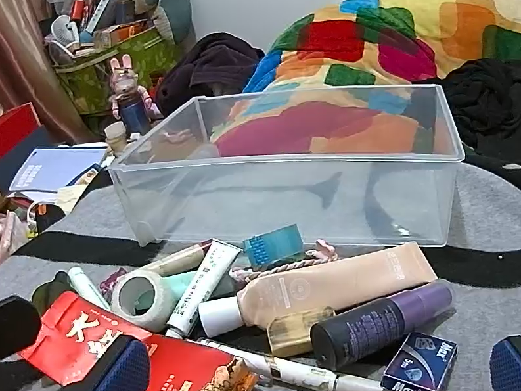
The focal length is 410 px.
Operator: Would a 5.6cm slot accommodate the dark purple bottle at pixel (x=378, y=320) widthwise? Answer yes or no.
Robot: yes
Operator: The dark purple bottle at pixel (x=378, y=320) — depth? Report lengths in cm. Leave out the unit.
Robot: 19.9
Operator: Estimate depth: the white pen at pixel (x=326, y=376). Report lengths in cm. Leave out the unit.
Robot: 19.2
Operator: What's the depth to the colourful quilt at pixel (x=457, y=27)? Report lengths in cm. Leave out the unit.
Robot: 82.4
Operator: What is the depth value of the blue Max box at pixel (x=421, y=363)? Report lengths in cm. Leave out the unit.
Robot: 18.8
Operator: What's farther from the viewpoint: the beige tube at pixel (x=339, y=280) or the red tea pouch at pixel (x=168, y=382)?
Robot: beige tube
